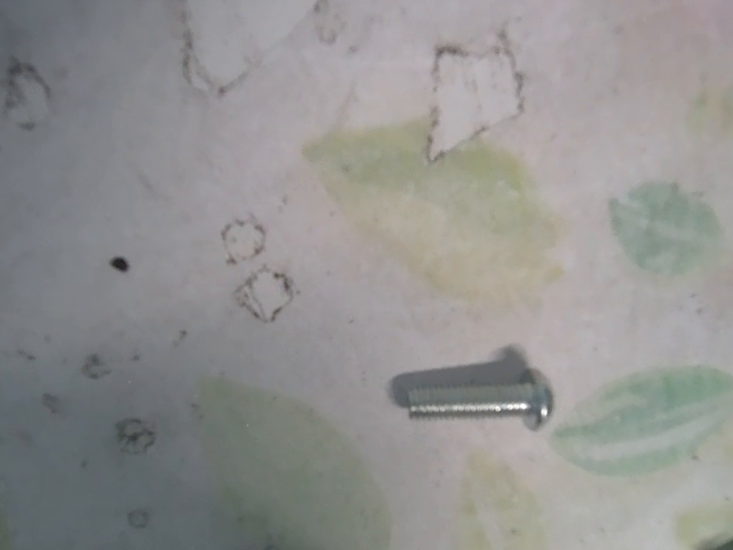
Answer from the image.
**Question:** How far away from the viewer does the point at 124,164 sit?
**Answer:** The camera is 2.9 in from the point at 124,164.

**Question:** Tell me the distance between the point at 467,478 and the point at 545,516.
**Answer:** Best guess: 0.7 in.

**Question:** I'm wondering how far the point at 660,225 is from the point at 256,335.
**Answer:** Close to 2.7 in.

